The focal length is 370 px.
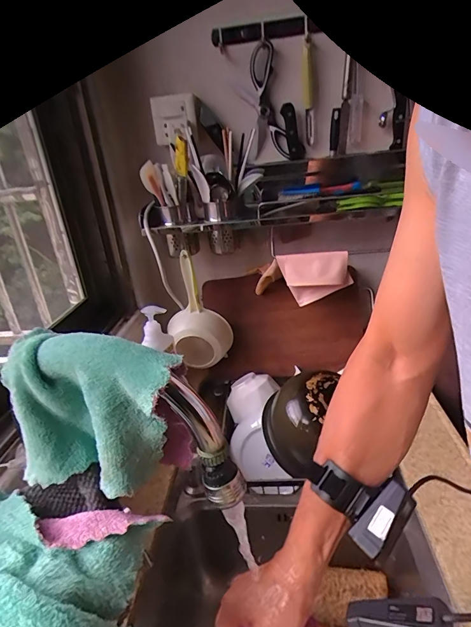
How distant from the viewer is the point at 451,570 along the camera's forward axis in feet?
1.481

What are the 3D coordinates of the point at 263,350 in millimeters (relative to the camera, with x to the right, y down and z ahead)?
(62, 84, 838)

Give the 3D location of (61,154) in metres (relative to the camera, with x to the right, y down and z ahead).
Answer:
(-0.335, -0.306, 0.716)

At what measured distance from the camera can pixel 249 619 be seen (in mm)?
347

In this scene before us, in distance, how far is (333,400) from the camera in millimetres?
404

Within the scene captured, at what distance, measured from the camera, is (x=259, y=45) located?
695 mm

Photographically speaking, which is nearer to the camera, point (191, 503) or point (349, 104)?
point (191, 503)

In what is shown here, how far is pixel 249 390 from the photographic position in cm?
76.7

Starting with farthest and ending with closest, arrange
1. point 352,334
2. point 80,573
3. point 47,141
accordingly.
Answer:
point 352,334
point 47,141
point 80,573

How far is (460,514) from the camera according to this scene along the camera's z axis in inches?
20.27

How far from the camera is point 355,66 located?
69.2 cm

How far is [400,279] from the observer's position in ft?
1.108

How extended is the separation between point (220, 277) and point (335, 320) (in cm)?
29.2

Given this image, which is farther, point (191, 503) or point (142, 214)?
point (142, 214)

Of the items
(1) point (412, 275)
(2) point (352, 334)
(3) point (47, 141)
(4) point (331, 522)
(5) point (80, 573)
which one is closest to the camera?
(5) point (80, 573)

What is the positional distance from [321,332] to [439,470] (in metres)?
0.347

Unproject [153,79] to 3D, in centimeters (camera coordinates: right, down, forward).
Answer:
(-19.2, -54.9, 87.4)

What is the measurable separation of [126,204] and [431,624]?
2.624ft

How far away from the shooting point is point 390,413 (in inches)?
14.75

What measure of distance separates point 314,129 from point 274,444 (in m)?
0.612

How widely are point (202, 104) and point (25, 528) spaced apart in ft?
2.519

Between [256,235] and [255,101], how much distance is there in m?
0.262

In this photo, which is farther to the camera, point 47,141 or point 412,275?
point 47,141
